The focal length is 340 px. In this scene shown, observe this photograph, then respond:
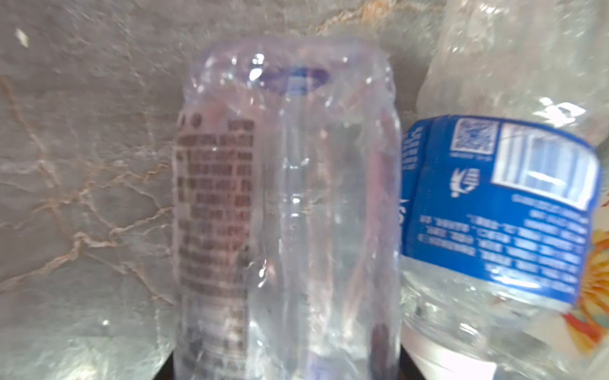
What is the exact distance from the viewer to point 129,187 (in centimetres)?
13.0

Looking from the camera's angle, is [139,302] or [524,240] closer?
[524,240]

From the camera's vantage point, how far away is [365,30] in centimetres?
15.2

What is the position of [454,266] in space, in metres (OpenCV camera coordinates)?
(0.045, 0.021, 0.110)

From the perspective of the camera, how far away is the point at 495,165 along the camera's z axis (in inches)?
4.23

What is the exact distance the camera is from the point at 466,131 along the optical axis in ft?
0.37

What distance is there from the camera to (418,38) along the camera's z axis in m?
0.16

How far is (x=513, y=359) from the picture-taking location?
0.13 metres

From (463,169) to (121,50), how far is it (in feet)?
0.42

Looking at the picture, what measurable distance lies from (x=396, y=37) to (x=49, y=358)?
18.4cm

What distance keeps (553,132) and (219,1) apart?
126 millimetres

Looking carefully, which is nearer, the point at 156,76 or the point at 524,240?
the point at 524,240

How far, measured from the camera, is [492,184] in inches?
4.22

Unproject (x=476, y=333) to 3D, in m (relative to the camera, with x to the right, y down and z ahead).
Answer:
(0.057, 0.044, 0.125)

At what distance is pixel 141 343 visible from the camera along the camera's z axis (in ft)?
0.45

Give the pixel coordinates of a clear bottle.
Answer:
(287, 189)

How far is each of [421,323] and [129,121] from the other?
0.417 ft

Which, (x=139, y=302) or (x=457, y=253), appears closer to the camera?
(x=457, y=253)
